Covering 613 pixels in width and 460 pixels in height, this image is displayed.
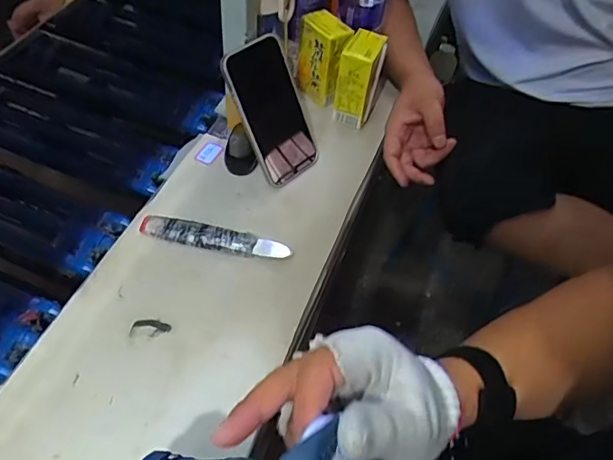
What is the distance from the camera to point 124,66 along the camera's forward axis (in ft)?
2.73

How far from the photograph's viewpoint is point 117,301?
0.51 metres

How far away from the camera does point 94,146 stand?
80.9cm

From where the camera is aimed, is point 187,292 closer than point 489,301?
Yes

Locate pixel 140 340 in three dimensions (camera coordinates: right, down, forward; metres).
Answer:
(-0.159, 0.107, 0.484)

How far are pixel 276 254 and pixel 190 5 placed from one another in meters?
0.80

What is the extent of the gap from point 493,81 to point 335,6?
1.166ft

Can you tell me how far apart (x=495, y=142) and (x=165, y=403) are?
692mm

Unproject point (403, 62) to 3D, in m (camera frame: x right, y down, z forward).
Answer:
(0.128, -0.223, 0.674)

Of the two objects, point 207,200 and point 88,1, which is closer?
point 207,200

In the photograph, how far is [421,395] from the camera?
300mm

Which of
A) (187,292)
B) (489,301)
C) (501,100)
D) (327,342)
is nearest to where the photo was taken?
(327,342)

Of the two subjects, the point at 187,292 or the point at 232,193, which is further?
the point at 232,193

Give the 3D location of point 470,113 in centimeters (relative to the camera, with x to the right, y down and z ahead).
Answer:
(28.0, -19.9, 87.3)

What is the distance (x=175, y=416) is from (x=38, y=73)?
25.89 inches

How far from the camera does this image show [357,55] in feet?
2.00

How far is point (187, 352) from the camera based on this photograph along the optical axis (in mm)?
482

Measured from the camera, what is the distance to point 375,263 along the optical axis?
4.644 ft

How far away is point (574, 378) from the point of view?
0.37m

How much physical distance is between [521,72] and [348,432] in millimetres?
730

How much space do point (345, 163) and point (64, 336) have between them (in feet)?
1.25

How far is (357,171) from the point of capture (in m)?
0.65

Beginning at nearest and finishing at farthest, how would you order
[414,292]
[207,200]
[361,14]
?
[207,200], [361,14], [414,292]
